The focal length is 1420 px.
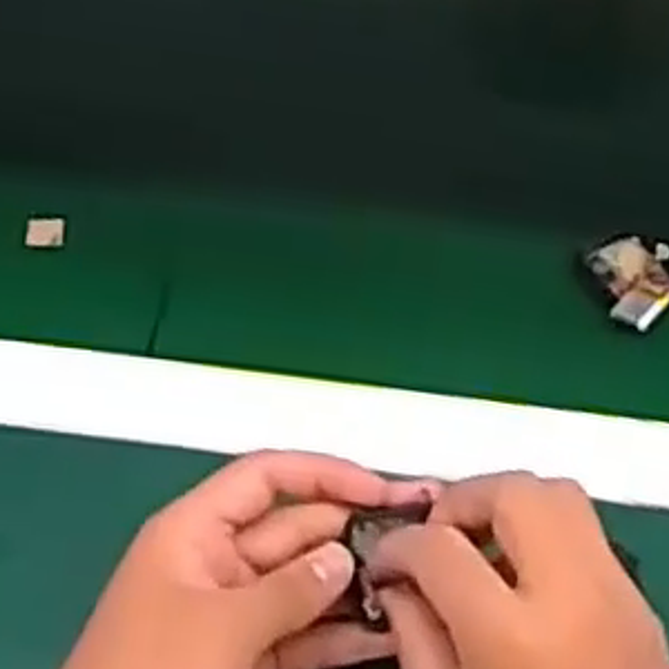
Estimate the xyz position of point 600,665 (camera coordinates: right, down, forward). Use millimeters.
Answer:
(79, 98, 410)

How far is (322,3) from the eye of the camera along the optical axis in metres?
0.852

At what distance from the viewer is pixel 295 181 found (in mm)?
890

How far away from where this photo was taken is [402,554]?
0.447 m

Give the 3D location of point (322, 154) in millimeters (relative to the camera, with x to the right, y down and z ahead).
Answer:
(-7, -110, 892)

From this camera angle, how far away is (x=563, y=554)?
1.374 ft

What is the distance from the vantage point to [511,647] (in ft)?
1.348

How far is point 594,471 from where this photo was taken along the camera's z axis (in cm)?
63.7

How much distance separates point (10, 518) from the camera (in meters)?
0.564

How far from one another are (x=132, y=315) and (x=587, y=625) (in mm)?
278

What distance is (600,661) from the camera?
410mm

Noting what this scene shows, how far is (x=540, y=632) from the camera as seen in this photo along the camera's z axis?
16.15 inches

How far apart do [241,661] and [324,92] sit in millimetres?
491

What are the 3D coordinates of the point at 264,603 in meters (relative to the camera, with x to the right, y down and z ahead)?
(-0.023, 0.087, 0.453)
